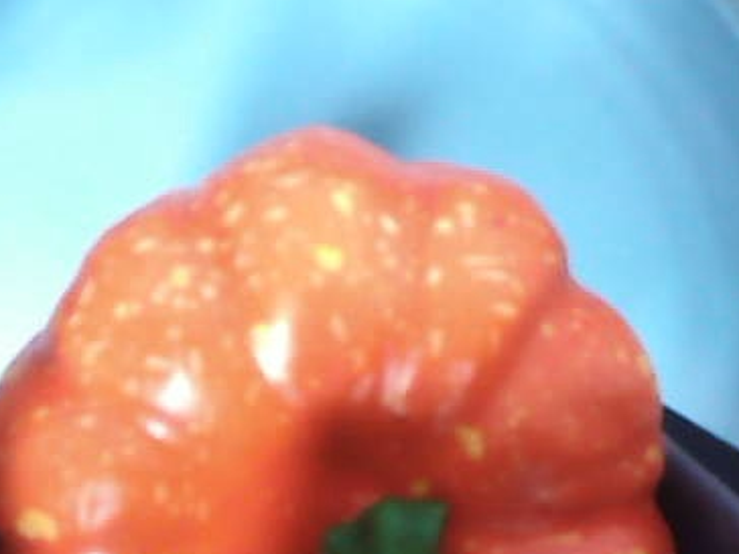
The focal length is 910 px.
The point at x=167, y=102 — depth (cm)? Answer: The distance between the camera and the point at x=167, y=102 comes out to 18.6 cm.
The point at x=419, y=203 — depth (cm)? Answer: The distance between the camera and the point at x=419, y=203 comes out to 9.9 cm.
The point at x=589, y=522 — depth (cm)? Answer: The distance between the camera and the point at x=589, y=522 comes out to 9.9 cm.
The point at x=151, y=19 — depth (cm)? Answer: The distance between the camera and the point at x=151, y=19 comes out to 18.3 cm.
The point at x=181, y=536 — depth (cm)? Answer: The distance between the camera and the point at x=181, y=536 comes out to 8.9 cm.
